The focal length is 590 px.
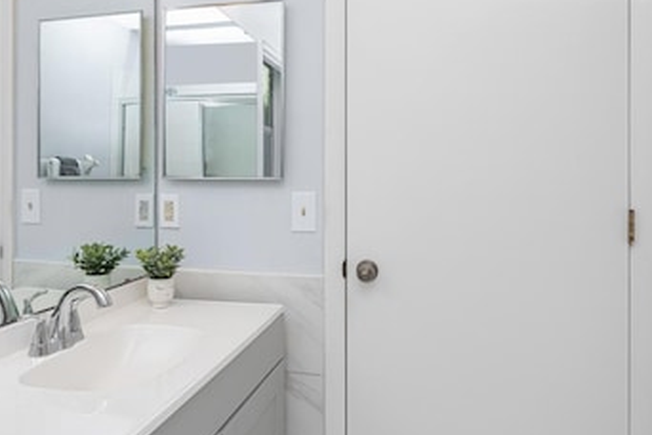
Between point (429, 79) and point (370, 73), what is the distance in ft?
0.58

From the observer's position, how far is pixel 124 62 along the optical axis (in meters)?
1.81

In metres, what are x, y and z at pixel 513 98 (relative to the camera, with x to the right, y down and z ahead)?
(0.53, -0.34, 1.71)

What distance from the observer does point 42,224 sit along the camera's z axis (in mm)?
1430

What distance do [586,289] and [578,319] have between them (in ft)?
0.29

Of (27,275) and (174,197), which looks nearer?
(27,275)

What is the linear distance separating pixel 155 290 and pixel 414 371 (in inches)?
32.8

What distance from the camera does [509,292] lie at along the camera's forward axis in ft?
5.74

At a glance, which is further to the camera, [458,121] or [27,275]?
[458,121]

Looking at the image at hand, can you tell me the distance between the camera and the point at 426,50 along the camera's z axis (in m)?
1.75

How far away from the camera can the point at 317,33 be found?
183cm

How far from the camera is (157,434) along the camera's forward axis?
1.02m

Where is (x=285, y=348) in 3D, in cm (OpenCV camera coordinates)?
(-14, 41, 187)

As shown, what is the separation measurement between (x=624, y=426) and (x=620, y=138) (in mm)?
795

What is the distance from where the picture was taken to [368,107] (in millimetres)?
1793

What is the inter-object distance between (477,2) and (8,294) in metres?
1.47

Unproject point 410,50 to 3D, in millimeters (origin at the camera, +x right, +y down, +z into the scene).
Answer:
(247, -500, 1757)

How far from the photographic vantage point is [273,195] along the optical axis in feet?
6.21

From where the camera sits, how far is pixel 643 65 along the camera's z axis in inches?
64.9

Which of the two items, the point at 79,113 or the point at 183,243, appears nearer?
the point at 79,113

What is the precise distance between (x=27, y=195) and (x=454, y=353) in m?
1.27
